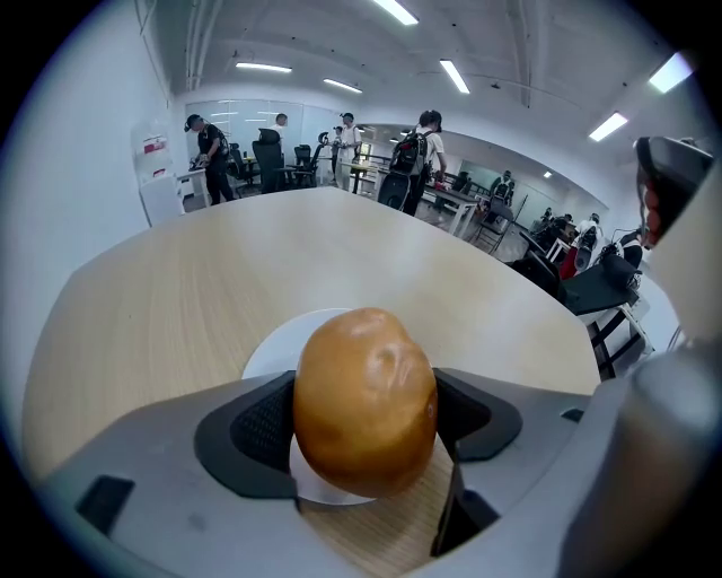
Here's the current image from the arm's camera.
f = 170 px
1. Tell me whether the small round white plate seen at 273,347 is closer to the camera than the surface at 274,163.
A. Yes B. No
A
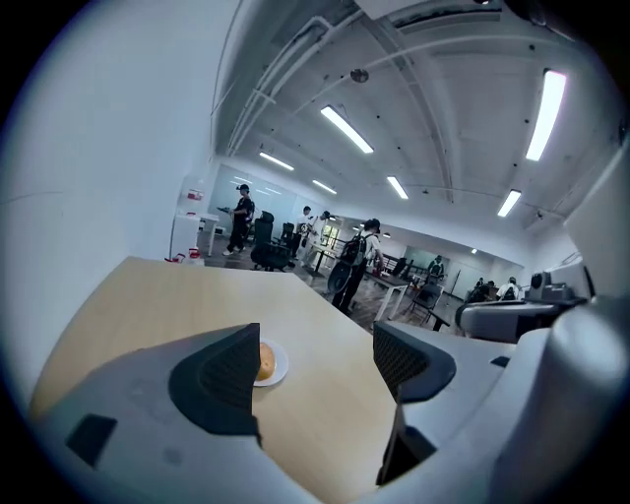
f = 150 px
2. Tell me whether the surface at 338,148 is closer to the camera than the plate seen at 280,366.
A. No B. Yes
A
